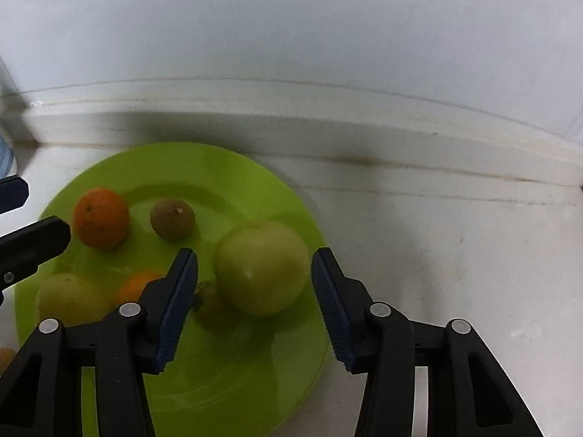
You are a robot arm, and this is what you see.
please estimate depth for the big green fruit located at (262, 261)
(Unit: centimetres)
13.5 centimetres

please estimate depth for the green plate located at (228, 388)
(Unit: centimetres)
13.0 centimetres

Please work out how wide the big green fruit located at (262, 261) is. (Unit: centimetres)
5.0 centimetres

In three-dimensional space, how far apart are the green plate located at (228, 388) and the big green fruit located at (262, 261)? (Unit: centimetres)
8.0 centimetres

